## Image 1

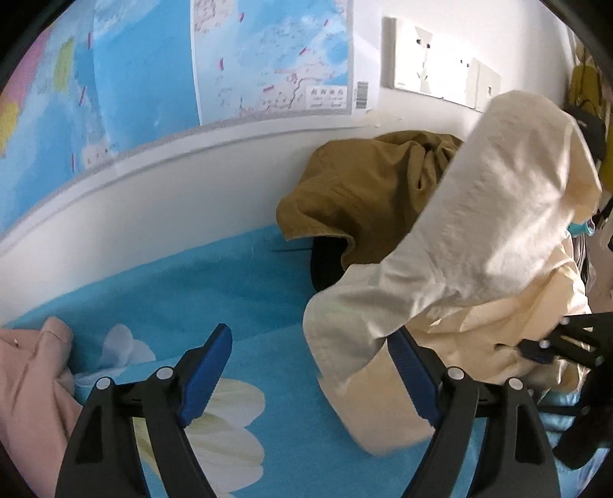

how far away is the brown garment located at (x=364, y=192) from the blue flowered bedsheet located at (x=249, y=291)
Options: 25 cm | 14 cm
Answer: 14 cm
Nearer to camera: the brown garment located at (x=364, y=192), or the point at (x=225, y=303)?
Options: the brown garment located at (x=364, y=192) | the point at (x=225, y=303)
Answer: the brown garment located at (x=364, y=192)
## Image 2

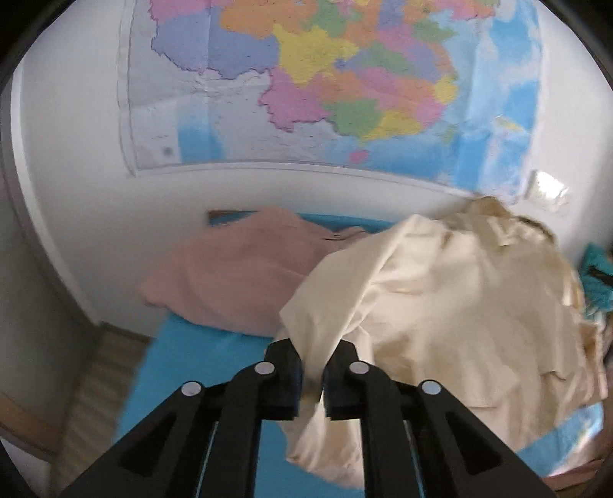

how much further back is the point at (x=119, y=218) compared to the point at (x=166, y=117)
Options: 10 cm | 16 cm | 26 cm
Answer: 16 cm
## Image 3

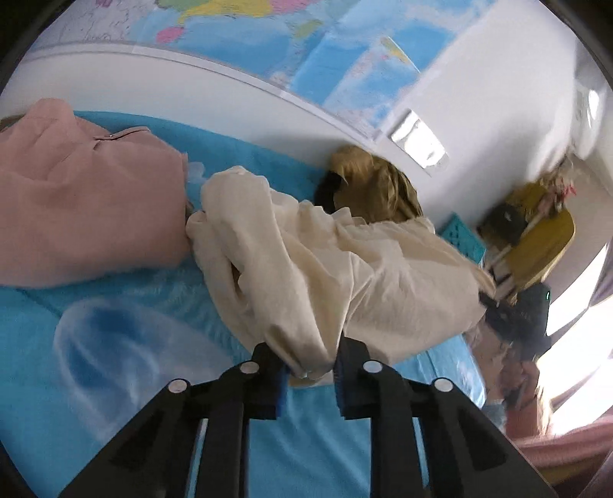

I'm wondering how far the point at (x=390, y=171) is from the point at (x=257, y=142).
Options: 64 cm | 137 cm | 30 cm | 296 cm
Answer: 30 cm
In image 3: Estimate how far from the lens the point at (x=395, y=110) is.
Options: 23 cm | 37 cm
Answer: 37 cm
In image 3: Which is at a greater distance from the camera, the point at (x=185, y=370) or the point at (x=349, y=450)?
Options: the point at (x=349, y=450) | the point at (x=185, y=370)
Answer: the point at (x=349, y=450)
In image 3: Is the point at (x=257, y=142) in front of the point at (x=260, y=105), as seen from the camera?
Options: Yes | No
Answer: No
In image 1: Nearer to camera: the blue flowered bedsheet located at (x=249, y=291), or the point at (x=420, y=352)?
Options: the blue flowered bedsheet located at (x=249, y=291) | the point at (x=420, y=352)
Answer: the point at (x=420, y=352)
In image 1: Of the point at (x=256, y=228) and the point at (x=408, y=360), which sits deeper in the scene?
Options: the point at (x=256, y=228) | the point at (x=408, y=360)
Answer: the point at (x=256, y=228)
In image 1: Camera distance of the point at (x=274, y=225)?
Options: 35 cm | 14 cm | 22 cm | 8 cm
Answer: 22 cm
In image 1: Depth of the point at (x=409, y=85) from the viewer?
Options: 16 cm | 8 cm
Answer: 16 cm
